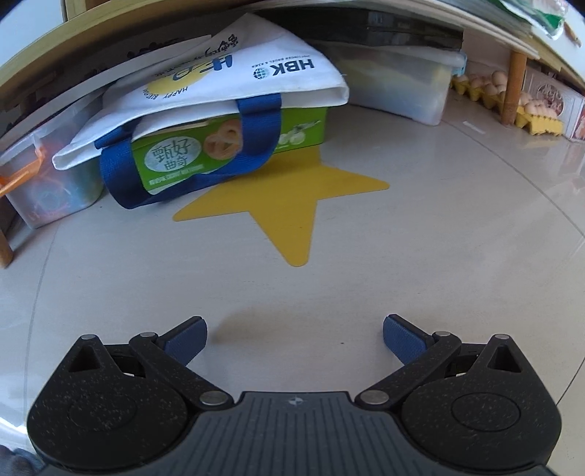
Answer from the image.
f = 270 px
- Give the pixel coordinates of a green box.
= x=227, y=150
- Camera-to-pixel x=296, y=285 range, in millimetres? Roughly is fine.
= 165
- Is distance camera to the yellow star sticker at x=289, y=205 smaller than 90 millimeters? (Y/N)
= N
